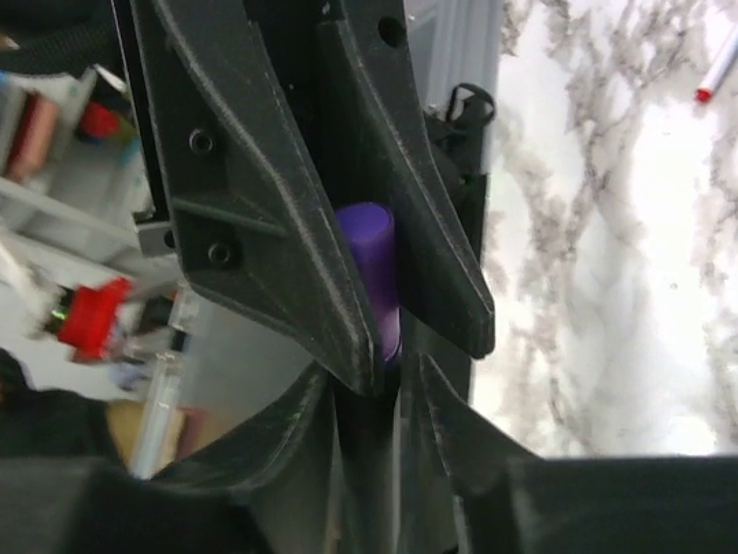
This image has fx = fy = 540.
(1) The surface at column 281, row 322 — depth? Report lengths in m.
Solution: 0.124 meters
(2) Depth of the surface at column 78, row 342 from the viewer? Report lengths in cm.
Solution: 97.4 centimeters
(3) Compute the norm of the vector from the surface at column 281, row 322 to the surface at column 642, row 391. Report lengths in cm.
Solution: 25.9 centimeters
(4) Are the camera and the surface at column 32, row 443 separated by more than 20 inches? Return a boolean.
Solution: True
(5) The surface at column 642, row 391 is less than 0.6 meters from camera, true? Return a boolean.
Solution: True
